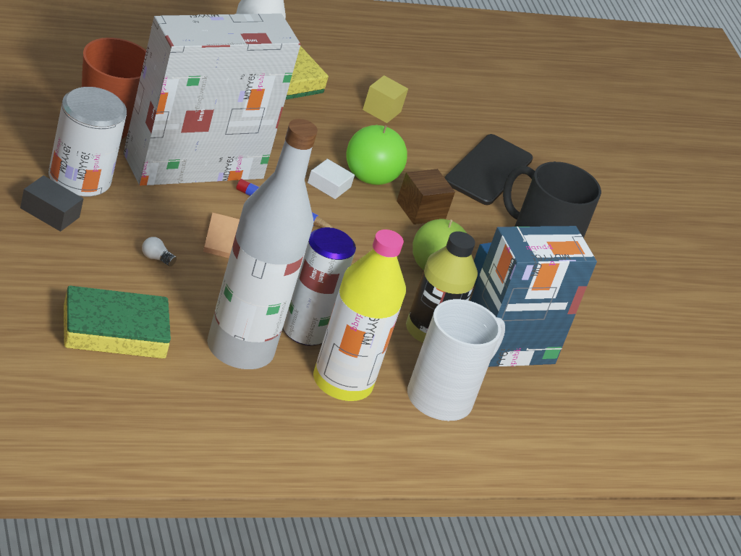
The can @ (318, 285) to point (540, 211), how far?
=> Approx. 0.35m.
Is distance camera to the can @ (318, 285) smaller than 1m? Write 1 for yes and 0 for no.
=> 0
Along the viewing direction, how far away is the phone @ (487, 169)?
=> Approx. 2.77m.
